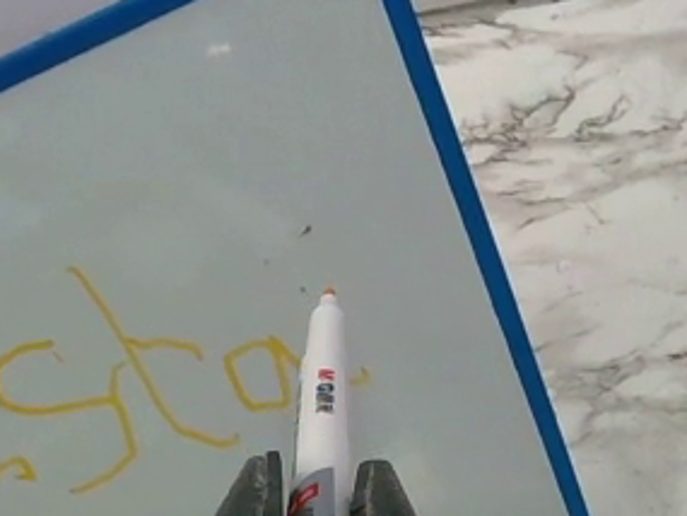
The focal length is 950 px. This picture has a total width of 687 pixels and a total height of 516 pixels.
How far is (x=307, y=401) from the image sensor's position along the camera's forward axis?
0.17 meters

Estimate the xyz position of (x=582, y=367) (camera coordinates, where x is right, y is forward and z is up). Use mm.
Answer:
(93, 362, -43)

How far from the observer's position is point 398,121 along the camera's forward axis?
0.718 ft

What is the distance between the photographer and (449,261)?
0.23m

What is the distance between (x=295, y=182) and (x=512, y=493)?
0.11 metres

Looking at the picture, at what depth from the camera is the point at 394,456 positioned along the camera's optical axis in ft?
0.82

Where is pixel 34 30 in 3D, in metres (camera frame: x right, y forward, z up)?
(-0.191, 0.608, 0.140)

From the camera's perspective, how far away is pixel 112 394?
0.23m

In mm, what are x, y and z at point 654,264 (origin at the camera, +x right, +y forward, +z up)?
(127, 386, -3)

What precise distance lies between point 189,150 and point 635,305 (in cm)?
22.6

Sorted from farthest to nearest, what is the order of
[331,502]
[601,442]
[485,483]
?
[601,442]
[485,483]
[331,502]

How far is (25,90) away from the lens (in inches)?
7.92

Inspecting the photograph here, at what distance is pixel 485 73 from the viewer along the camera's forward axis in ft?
1.62

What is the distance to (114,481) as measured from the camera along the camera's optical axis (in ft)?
0.78

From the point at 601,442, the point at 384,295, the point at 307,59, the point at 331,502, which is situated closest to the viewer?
the point at 331,502

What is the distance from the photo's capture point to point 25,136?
204mm

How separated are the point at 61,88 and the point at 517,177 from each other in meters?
0.27

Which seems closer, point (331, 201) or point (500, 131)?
point (331, 201)

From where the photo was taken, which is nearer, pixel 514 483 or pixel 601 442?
pixel 514 483

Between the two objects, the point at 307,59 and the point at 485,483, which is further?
the point at 485,483

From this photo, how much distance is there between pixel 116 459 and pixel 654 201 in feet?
0.88

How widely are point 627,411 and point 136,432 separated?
0.19m
